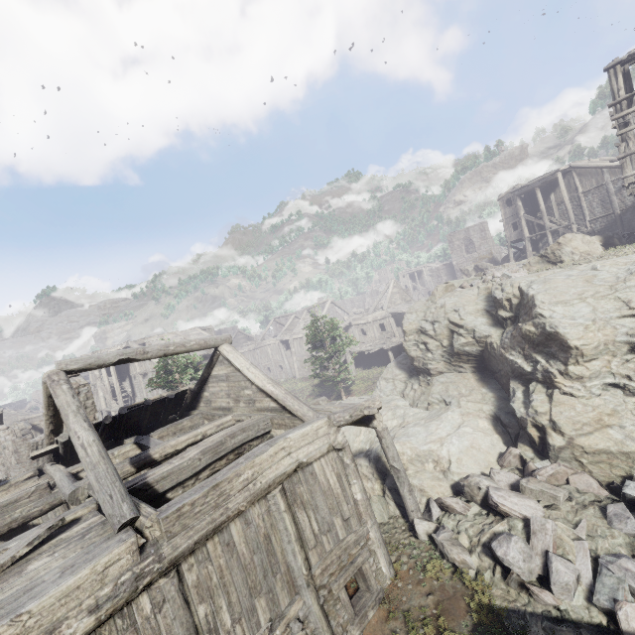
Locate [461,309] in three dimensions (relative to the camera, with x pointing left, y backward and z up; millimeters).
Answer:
(-6938, -15258, 405)

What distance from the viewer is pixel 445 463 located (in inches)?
449

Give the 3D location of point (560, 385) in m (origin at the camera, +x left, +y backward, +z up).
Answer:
(-7.65, -10.01, -2.14)

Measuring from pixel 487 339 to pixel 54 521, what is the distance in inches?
582

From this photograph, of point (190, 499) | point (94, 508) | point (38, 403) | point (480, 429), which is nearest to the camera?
point (190, 499)

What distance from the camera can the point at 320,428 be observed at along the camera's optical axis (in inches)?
321

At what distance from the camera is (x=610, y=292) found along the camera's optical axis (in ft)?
33.8

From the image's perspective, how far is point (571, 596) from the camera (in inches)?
259

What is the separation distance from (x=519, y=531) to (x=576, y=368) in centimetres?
509

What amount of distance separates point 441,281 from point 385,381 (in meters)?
41.5

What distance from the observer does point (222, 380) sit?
11.7 m

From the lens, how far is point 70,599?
4.36 metres

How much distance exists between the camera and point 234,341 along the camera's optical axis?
55.0 meters

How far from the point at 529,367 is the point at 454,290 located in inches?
284

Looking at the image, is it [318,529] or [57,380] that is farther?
[57,380]

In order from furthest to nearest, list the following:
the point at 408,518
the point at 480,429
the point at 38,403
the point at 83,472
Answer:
the point at 38,403
the point at 480,429
the point at 408,518
the point at 83,472

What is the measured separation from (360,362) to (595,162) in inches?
1244

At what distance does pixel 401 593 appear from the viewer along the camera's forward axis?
27.0 ft

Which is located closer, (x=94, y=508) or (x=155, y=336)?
(x=94, y=508)

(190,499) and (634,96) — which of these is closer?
(190,499)

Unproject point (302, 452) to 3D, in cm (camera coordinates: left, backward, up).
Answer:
(37, -755, -322)

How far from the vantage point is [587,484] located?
8.55 metres

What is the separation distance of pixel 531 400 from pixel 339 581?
26.4 feet
